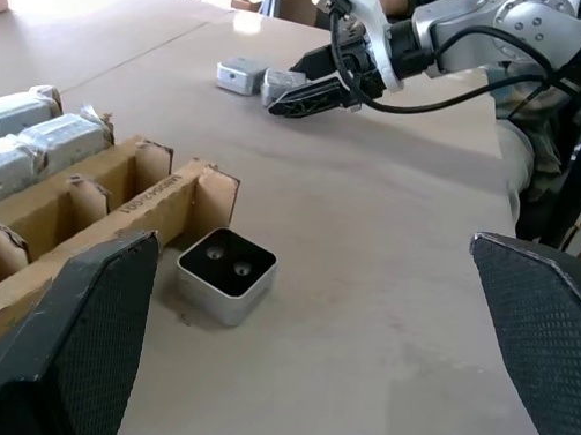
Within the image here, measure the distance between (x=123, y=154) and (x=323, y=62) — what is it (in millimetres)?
223

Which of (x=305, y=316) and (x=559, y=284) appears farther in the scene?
(x=305, y=316)

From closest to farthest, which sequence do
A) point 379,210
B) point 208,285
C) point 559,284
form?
point 559,284, point 208,285, point 379,210

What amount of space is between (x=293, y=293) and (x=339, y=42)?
0.228m

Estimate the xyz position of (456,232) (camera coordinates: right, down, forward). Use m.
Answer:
(0.112, 0.010, 0.314)

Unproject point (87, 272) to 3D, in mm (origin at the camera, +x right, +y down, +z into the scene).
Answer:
(-33, 9, 73)

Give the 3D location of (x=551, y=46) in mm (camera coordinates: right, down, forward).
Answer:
(189, -124, 338)

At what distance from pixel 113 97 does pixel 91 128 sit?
155mm

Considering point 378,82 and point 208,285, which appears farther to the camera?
point 378,82

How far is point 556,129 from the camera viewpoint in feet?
3.257

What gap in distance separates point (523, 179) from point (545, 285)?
95.5 centimetres

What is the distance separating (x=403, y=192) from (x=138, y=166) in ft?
0.620

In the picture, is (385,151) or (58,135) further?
(385,151)

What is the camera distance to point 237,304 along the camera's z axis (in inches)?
8.64

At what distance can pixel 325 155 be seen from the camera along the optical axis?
1.217 feet

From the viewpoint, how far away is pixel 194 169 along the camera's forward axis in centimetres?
26.1

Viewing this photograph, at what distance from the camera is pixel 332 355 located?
0.223 m

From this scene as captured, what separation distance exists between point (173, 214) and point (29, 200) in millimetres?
71

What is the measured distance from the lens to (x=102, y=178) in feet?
0.808

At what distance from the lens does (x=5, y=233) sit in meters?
0.188

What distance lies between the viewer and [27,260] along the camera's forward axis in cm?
19.0

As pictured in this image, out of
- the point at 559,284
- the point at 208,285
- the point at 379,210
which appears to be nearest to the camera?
the point at 559,284

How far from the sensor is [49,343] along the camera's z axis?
2.36 inches
